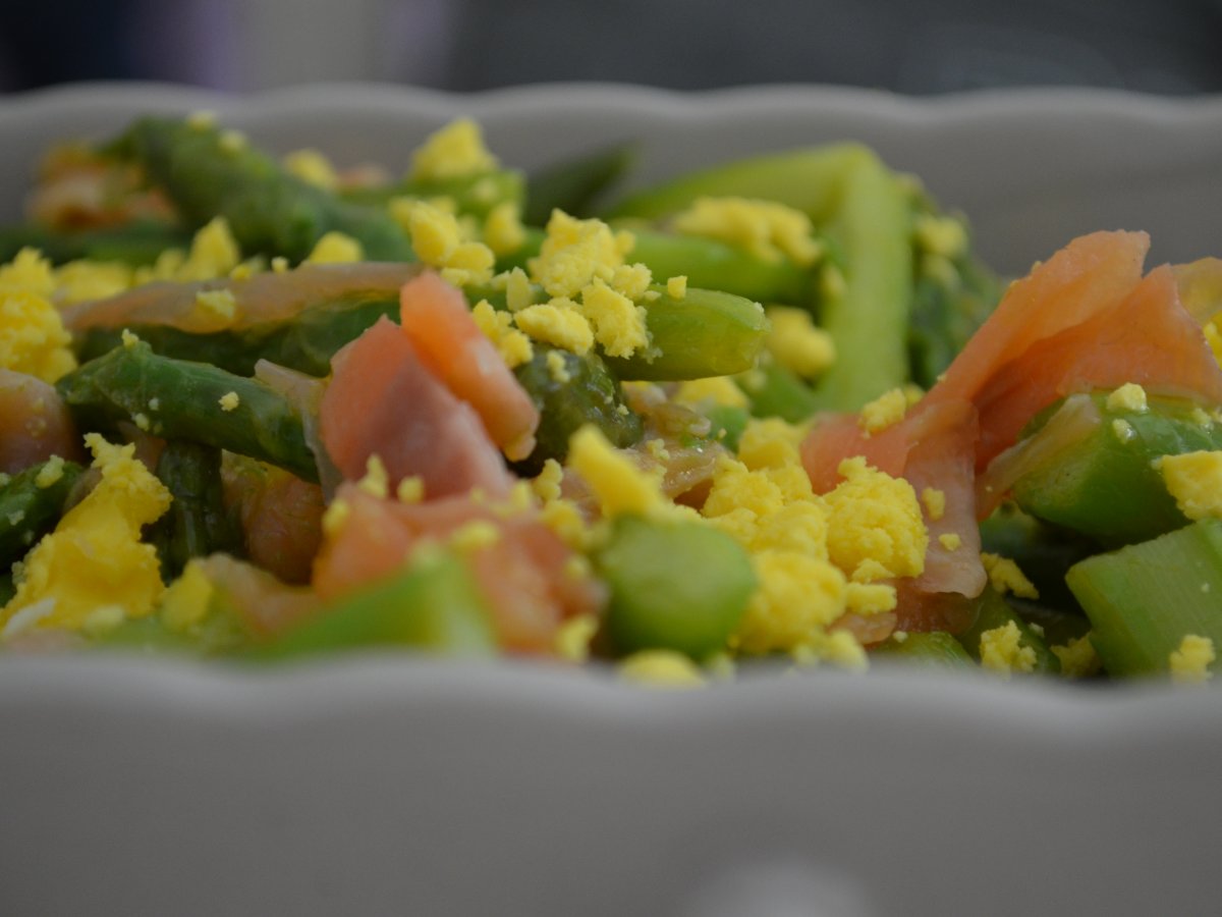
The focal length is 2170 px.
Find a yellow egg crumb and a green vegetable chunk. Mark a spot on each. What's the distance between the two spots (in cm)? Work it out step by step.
Yellow egg crumb: at (753, 227), depth ≈ 31.2 cm
Green vegetable chunk: at (261, 337), depth ≈ 26.5 cm
Gap in the image plane ≈ 6.6 cm
Depth gap = 31.2 - 26.5 = 4.7 cm
Distance = √(gap in the image plane² + depth gap²) = √(6.6² + 4.7²) = 8.1 cm
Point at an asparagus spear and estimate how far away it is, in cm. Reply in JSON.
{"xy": [250, 191], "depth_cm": 31.3}
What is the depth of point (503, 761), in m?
0.202
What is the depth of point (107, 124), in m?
0.355
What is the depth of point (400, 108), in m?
0.359
